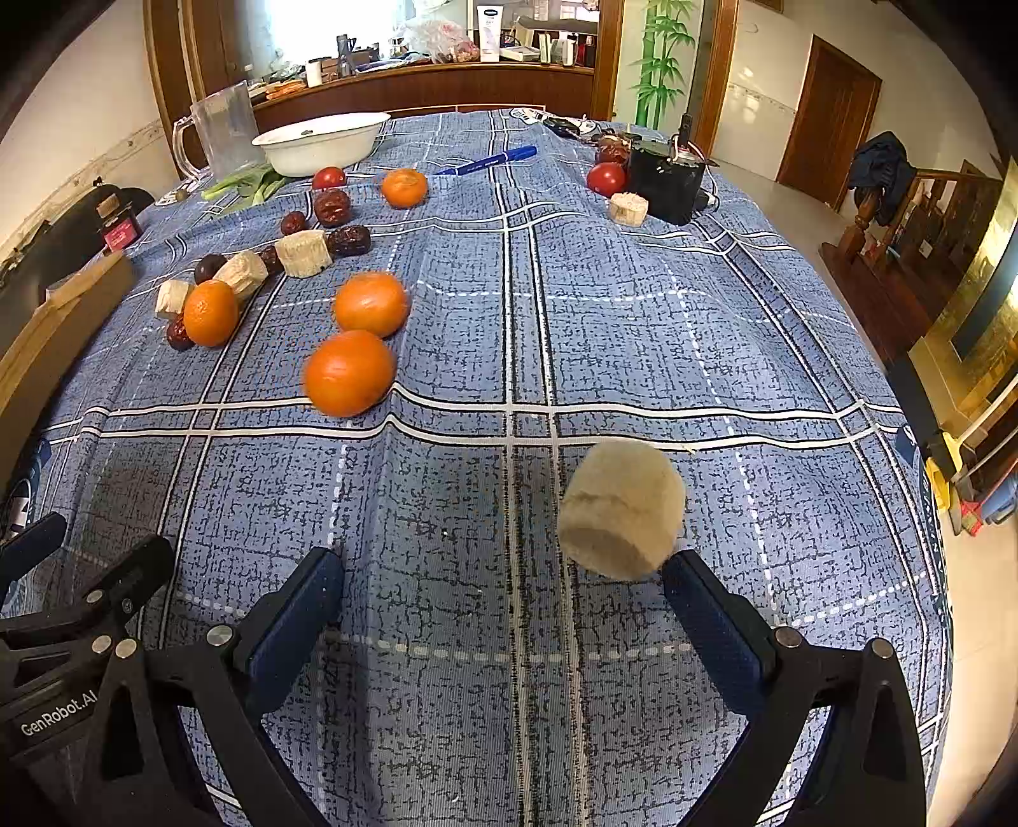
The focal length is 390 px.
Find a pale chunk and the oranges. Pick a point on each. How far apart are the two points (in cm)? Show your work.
Pale chunk: at (623, 509), depth ≈ 8.9 cm
Oranges: at (349, 372), depth ≈ 12.0 cm
Offset across the image ≈ 8.8 cm
Depth offset = 12.0 - 8.9 = 3.1 cm
Total distance = sqrt(offset across the image^2 + depth offset^2) = sqrt(8.8^2 + 3.1^2) = 9.3 cm
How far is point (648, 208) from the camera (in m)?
0.233
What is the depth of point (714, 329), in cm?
16.0
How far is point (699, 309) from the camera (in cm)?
16.4
